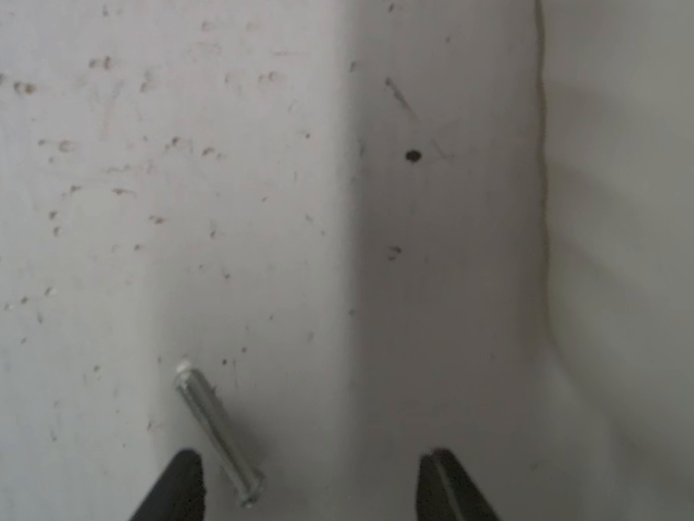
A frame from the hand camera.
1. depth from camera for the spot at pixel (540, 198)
13 centimeters
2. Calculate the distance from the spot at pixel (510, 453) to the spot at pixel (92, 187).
13 centimeters
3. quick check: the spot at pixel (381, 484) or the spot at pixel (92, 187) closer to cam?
the spot at pixel (92, 187)
